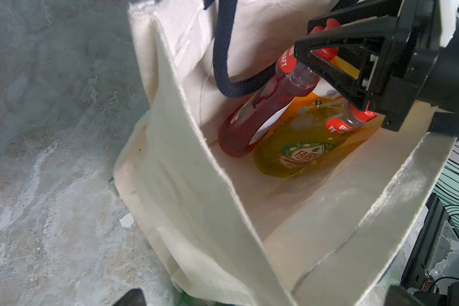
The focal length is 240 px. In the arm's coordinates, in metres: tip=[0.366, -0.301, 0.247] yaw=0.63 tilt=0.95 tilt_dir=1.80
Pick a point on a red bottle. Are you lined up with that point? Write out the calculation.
Red bottle: pixel (252, 121)
Going straight down, the gripper lands at: (173, 273)
Error right in the picture ≈ 0.057 m
Error up in the picture ≈ 0.158 m
Picture right, in the arm's axes = (cos(yaw), sin(yaw)) = (cos(0.63), sin(0.63)) = (0.808, 0.589)
Picture up, in the arm's axes = (-sin(yaw), cos(yaw)) = (-0.589, 0.808)
Move = error right * picture right + error up * picture up = 0.057 * (0.808, 0.589) + 0.158 * (-0.589, 0.808) = (-0.047, 0.161) m
New position = tip + move = (0.366, -0.301) + (-0.047, 0.161) = (0.319, -0.140) m
Distance to move = sqrt((-0.047)^2 + 0.161^2) = 0.168 m
Lined up (within 0.02 m)? 0.168 >= 0.02, so no
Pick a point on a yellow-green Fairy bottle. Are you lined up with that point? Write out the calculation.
Yellow-green Fairy bottle: pixel (300, 152)
Going straight down, the gripper lands at: (173, 273)
Error right in the picture ≈ 0.132 m
Error up in the picture ≈ 0.139 m
Picture right, in the arm's axes = (cos(yaw), sin(yaw)) = (cos(0.63), sin(0.63)) = (0.808, 0.589)
Picture up, in the arm's axes = (-sin(yaw), cos(yaw)) = (-0.589, 0.808)
Move = error right * picture right + error up * picture up = 0.132 * (0.808, 0.589) + 0.139 * (-0.589, 0.808) = (0.025, 0.190) m
New position = tip + move = (0.366, -0.301) + (0.025, 0.190) = (0.391, -0.111) m
Distance to move = sqrt(0.025^2 + 0.190^2) = 0.192 m
Lined up (within 0.02 m)? 0.192 >= 0.02, so no
